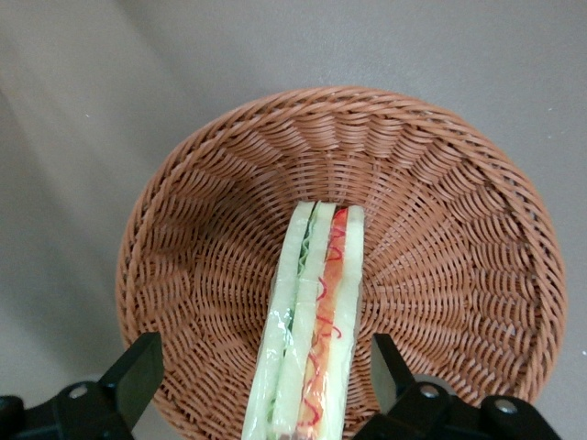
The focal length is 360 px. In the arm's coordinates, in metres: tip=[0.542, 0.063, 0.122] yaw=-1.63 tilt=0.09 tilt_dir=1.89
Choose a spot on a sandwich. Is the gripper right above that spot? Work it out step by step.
Sandwich: pixel (311, 321)
Spot straight below the gripper: (280, 299)
Error right in the image ≈ 0.018 m
Error up in the image ≈ -0.009 m
Image right, in the arm's axes = (cos(yaw), sin(yaw)) = (cos(-1.63), sin(-1.63)) = (-0.059, -0.998)
Image up, in the arm's axes = (-sin(yaw), cos(yaw)) = (0.998, -0.059)
Move = error right × image right + error up × image up = 0.018 × (-0.059, -0.998) + (-0.009) × (0.998, -0.059) = (-0.010, -0.017) m
Goal = tip + move = (0.542, 0.063) + (-0.010, -0.017) = (0.532, 0.046) m
Length of the move = √((-0.010)² + (-0.017)²) = 0.01972 m
Lined up (within 0.02 m)? 0.01972 < 0.02, so yes
